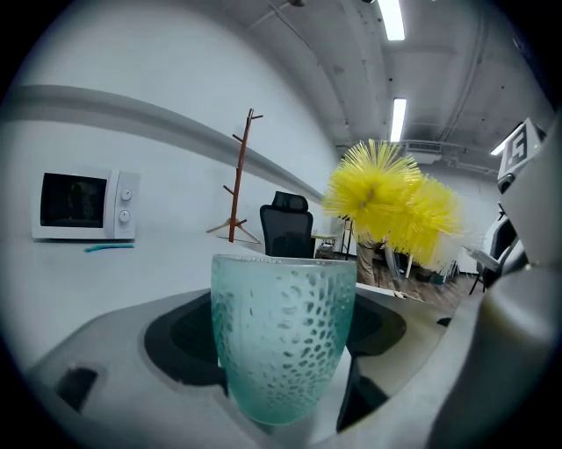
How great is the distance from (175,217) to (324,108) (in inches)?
115.52

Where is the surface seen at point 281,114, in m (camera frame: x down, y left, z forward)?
(-1.324, -0.007, 1.324)

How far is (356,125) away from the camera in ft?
7.782

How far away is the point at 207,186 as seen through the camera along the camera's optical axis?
92.8 centimetres

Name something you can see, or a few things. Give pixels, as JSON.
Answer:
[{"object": "frosted green cup", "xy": [283, 338]}]

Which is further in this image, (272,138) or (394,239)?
(272,138)

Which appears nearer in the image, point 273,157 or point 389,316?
point 389,316

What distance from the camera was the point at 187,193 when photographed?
0.805 meters

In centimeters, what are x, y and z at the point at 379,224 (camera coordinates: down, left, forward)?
(0.0, -6.7, 7.8)

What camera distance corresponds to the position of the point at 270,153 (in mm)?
1264

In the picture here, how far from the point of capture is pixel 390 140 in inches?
92.93

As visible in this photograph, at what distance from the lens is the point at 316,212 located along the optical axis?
9.057ft

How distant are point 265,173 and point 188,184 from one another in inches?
33.44

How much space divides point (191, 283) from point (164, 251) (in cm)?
25.1

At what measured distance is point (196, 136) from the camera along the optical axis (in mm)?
780

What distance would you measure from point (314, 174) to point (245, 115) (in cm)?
153.3

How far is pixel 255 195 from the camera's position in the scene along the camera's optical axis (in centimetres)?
136.0

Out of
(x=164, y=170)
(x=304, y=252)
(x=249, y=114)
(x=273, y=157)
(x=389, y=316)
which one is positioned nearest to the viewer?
(x=389, y=316)
